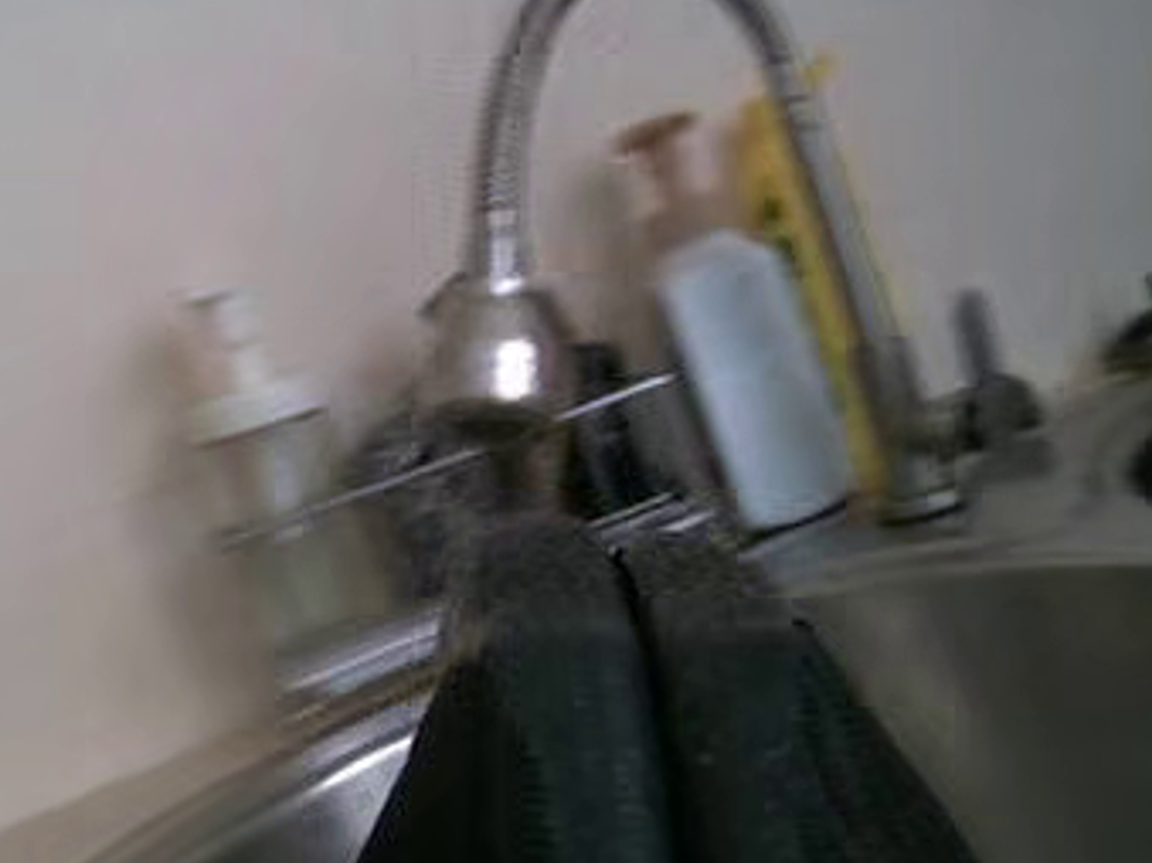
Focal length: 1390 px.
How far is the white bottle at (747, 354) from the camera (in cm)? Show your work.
Real span ≈ 18.5 cm
Edge pixels: (665, 119), (804, 516)
Span in pixels = √((804 - 665)² + (516 - 119)²) = 421 px
Depth = focal length × real span / span in pixels = 1390 × 18.5 / 421 = 61.1 cm
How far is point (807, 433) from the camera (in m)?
0.606
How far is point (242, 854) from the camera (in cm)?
47.5
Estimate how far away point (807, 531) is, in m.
0.602
